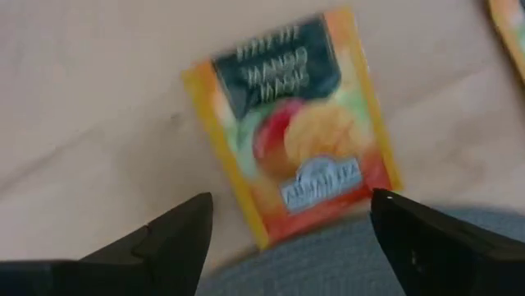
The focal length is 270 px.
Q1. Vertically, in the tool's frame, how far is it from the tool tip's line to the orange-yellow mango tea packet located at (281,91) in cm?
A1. Nudge it 4.2 centimeters up.

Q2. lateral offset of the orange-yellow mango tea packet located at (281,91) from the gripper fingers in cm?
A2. About 0.4 centimeters left, I think.

